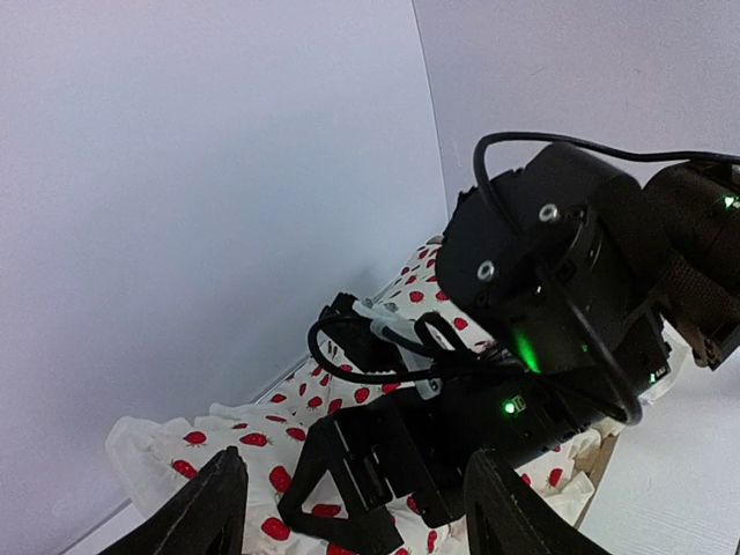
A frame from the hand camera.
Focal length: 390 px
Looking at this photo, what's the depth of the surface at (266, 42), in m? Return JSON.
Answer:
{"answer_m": 0.490}
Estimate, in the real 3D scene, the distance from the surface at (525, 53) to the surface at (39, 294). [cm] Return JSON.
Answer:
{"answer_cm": 82.3}
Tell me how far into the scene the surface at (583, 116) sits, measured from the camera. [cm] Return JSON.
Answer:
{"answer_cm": 57.8}
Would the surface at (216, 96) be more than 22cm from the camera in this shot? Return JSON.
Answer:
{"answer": true}
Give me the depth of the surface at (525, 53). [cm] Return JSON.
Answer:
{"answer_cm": 58.6}
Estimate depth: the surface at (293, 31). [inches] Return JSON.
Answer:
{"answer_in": 20.2}
